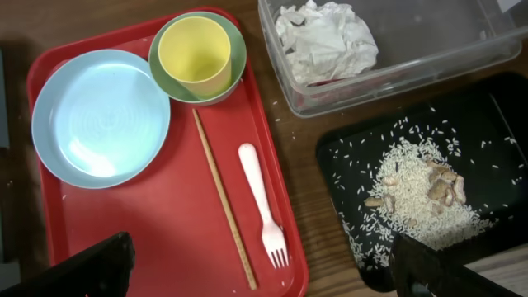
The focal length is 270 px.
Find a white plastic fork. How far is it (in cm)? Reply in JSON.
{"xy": [274, 242], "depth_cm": 31.9}
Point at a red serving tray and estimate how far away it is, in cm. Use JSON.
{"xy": [163, 206], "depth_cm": 34.1}
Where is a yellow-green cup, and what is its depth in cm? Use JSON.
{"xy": [195, 44], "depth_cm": 29.6}
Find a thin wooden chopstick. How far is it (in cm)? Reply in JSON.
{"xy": [250, 275], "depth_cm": 32.1}
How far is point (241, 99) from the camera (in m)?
0.36
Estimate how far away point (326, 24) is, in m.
0.33
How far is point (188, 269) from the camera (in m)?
0.33
